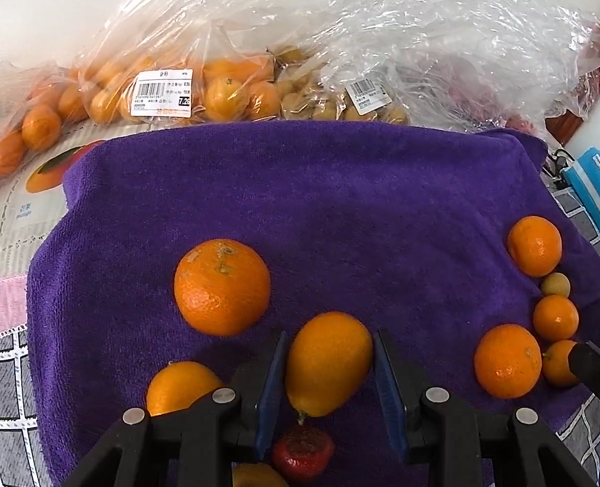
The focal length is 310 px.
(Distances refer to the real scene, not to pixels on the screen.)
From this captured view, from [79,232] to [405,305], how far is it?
164 mm

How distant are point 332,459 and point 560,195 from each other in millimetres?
331

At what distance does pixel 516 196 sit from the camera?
0.205 metres

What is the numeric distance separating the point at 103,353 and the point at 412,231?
0.176 meters

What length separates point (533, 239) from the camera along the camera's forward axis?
0.504ft

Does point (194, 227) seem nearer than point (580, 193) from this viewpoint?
Yes

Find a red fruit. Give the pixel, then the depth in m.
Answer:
(304, 454), 0.090 m

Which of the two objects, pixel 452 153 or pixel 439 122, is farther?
pixel 439 122

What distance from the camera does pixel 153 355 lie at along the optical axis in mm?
111

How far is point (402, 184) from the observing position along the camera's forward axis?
0.201m

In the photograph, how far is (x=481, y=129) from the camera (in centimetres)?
24.0

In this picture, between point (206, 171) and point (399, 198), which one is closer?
point (206, 171)

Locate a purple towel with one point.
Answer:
[335,214]

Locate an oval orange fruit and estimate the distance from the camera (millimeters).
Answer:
[329, 365], 97 millimeters

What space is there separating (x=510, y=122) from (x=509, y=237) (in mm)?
172

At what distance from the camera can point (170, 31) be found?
172 millimetres

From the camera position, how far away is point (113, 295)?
113 millimetres

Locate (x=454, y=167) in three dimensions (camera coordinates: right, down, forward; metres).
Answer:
(0.119, -0.061, 0.211)

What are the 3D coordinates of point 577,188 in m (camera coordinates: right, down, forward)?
(0.318, -0.072, 0.241)

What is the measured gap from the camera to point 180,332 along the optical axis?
0.122 meters
